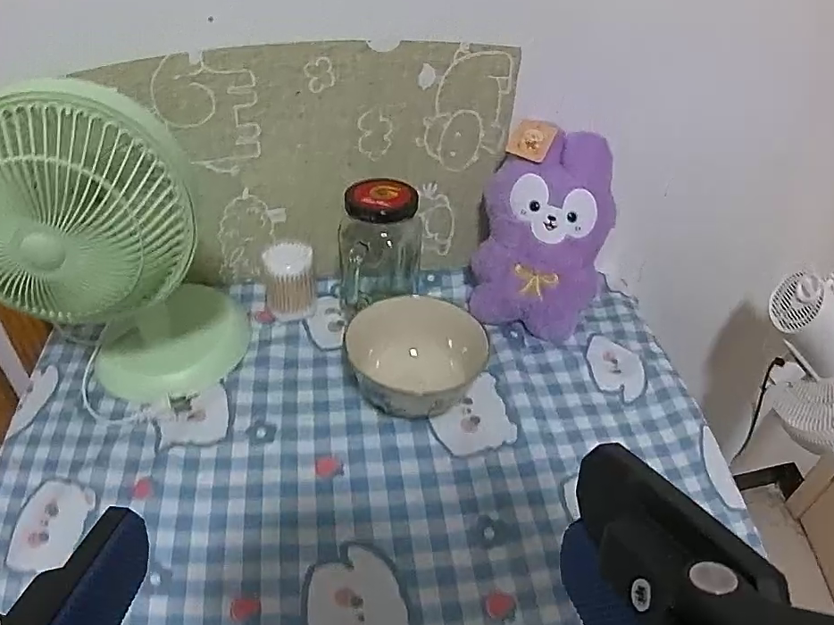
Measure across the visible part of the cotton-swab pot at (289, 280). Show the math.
Actual size ≈ 8.3 cm
Edges: (285, 242), (289, 319)
Size in the image = √((289 − 285)² + (319 − 242)²) = 77 px
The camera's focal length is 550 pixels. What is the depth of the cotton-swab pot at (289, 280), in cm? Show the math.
Depth = focal length × actual size / size in the image = 550 × 8.3 / 77 = 59.3 cm
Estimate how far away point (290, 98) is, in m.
0.499
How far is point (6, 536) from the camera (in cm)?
39.8
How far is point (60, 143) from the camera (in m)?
0.290
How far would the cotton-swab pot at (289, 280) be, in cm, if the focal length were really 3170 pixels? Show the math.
Depth = focal length × actual size / size in the image = 3170 × 8.3 / 77 = 341.7 cm
